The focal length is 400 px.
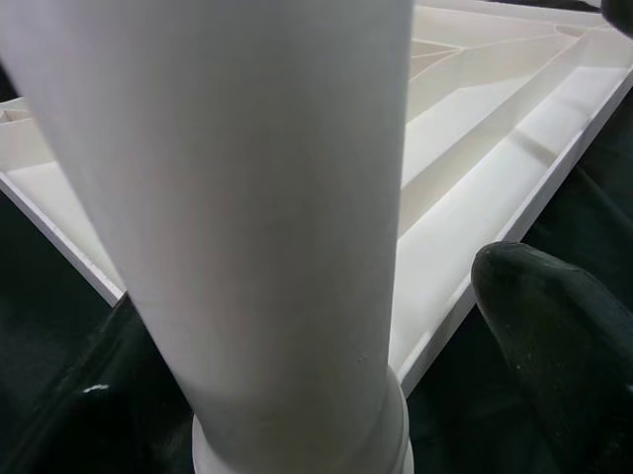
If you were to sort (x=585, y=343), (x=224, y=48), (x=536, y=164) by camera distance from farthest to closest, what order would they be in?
(x=536, y=164)
(x=585, y=343)
(x=224, y=48)

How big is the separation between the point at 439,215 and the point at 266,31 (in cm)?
16.0

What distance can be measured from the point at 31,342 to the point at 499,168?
9.02 inches

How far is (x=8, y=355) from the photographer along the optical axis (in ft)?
0.484

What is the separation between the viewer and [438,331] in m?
0.119

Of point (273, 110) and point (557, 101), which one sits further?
point (557, 101)

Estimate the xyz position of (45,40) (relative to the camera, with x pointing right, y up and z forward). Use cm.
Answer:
(-2.8, 2.0, 4.1)

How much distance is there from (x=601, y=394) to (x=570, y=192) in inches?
7.27

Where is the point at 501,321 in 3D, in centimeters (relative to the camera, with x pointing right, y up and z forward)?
(3.7, -1.7, 8.4)

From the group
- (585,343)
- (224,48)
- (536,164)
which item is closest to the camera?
(224,48)

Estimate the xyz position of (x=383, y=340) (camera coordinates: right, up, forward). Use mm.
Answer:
(11, -19, 74)

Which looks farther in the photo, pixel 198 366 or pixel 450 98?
pixel 450 98

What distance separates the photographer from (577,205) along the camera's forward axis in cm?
20.4

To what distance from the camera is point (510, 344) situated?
81mm

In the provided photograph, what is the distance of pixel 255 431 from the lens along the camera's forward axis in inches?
2.40

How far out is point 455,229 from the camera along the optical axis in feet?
0.595

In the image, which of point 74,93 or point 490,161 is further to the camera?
point 490,161

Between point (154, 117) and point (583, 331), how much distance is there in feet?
0.219

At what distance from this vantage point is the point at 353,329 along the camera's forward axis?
0.061 metres

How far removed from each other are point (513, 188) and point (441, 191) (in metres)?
0.037

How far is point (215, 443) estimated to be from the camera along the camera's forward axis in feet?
0.220

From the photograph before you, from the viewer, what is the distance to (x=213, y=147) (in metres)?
0.046

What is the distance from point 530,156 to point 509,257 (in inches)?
6.66
